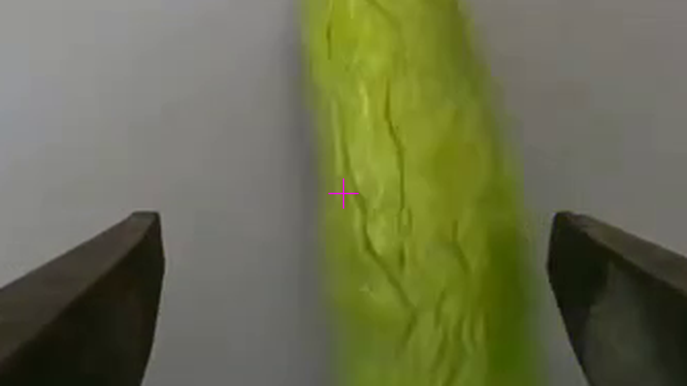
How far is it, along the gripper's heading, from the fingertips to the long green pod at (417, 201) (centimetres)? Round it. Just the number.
1
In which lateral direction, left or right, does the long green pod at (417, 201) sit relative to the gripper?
right
